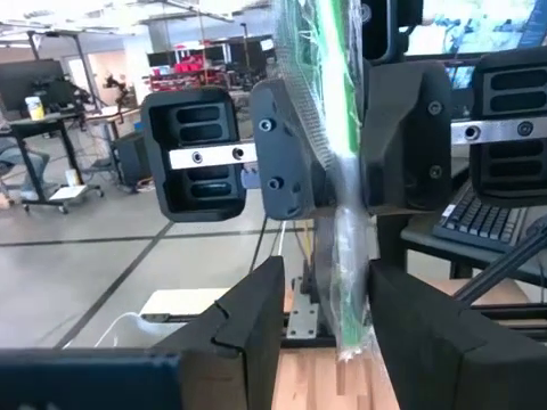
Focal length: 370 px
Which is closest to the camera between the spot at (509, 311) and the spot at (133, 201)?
the spot at (509, 311)
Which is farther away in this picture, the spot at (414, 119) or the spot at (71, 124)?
the spot at (71, 124)
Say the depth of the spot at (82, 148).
15.1 feet
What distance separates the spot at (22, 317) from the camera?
7.5 feet
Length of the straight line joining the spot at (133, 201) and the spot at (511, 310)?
12.6 feet
